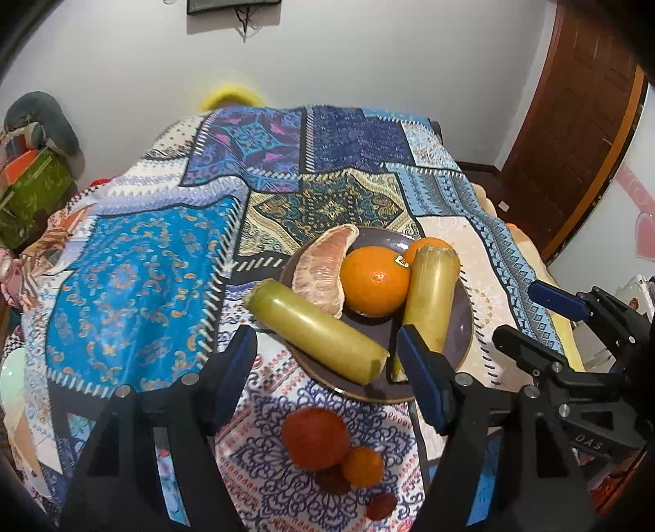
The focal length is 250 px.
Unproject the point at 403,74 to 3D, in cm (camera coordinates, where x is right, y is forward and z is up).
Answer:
(40.6, 103.8, 103.1)

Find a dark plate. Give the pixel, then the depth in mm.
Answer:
(466, 327), 215 mm

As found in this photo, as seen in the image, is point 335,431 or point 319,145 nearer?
point 335,431

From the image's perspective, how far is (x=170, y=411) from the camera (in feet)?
0.180

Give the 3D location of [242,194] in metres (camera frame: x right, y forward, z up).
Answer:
(-0.113, 0.311, 0.092)

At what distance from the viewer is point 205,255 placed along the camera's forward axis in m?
0.239

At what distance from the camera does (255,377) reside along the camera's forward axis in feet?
0.597

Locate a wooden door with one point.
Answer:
(572, 122)

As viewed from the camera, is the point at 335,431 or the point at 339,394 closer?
the point at 335,431

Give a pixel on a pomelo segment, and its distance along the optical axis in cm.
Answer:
[324,270], 22.2 cm

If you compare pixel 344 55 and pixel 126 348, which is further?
pixel 344 55

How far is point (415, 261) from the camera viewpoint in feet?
0.651

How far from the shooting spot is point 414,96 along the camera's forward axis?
1.164 meters

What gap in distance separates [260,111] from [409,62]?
109.8 cm

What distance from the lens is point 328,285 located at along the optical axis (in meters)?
0.213

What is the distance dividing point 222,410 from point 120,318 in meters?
0.192

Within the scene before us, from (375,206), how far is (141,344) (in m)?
0.331

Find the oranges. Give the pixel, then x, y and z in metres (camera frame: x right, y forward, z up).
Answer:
(374, 280), at (0.037, 0.201, -0.013)

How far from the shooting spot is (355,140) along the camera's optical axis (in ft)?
1.409

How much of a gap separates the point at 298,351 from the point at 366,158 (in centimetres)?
34.7

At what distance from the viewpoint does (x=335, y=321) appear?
0.180 m

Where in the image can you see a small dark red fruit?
[380, 505]
